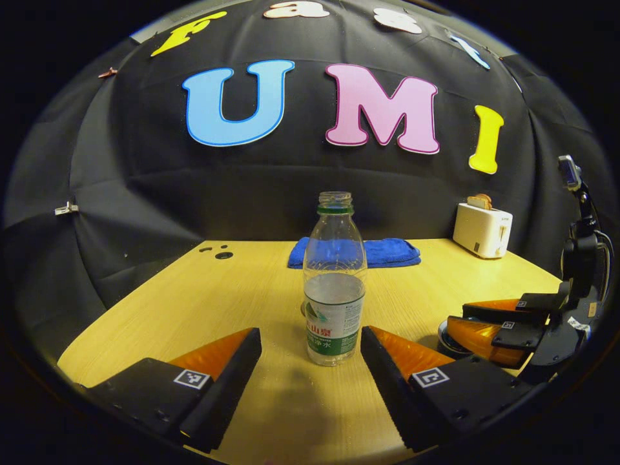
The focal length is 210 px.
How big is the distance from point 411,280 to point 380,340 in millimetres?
332

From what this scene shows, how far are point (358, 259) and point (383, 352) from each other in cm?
8.8

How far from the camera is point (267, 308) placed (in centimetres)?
33.0

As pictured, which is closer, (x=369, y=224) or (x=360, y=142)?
(x=360, y=142)

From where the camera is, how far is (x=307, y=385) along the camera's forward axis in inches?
6.97

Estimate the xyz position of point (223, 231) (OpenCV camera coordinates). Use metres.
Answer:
(-0.273, -0.004, 0.608)

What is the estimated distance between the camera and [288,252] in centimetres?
56.5

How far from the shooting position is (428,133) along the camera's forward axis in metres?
0.47

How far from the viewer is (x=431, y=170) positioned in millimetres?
521

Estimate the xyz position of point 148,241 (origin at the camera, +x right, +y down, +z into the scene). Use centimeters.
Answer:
(-54.4, 3.4, 53.1)

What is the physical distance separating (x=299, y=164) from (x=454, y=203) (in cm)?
53.2

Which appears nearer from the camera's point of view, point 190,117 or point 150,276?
point 190,117

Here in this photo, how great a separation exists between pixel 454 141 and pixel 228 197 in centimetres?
74.0

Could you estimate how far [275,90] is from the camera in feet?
1.36

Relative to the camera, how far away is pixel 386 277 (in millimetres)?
425

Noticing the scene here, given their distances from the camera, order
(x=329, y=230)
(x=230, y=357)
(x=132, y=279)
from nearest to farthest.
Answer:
(x=230, y=357)
(x=329, y=230)
(x=132, y=279)

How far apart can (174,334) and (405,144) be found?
723mm

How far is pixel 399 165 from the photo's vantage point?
0.52m

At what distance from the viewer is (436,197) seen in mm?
562

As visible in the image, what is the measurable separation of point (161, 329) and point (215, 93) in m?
0.66

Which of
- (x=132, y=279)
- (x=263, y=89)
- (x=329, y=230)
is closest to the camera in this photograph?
(x=329, y=230)

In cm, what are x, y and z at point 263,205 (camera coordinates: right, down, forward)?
(-13.3, -8.7, 56.9)

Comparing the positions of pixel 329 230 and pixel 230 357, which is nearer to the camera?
pixel 230 357
